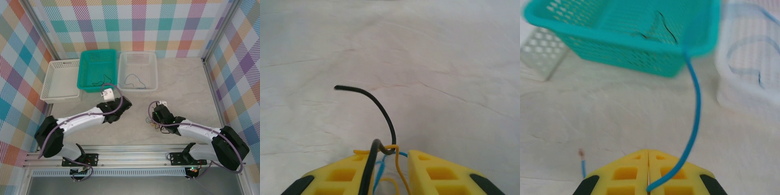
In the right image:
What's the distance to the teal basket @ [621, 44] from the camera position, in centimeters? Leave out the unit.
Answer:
19.0
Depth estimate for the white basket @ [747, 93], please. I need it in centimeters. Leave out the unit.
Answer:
16.1
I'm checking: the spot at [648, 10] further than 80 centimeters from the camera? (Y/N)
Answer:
N
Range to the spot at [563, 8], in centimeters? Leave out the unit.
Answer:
26.4
